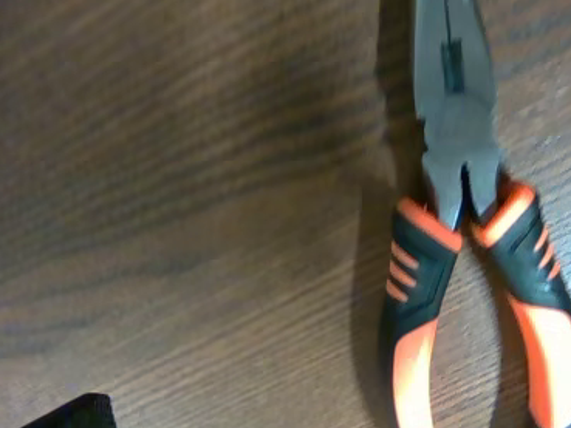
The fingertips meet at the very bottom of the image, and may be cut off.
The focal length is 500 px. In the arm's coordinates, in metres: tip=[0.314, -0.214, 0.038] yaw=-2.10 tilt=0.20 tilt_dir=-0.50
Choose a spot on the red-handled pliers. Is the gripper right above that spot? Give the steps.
Red-handled pliers: at (452, 65)
Where the gripper would land: (359, 323)
Offset right in the picture ≈ 0.022 m
Offset up in the picture ≈ 0.068 m
Picture right, in the arm's axes = (cos(yaw), sin(yaw)) = (cos(-2.10), sin(-2.10)) = (-0.505, -0.863)
Picture up, in the arm's axes = (-sin(yaw), cos(yaw)) = (0.863, -0.505)
Move = offset right × picture right + offset up × picture up = 0.022 × (-0.505, -0.863) + 0.068 × (0.863, -0.505) = (0.048, -0.053) m
Target = tip + move = (0.314, -0.214) + (0.048, -0.053) = (0.362, -0.267) m
Distance to move = √(0.048² + (-0.053)²) = 0.072 m
Lined up (within 0.02 m)? 0.072 ≥ 0.02, so no
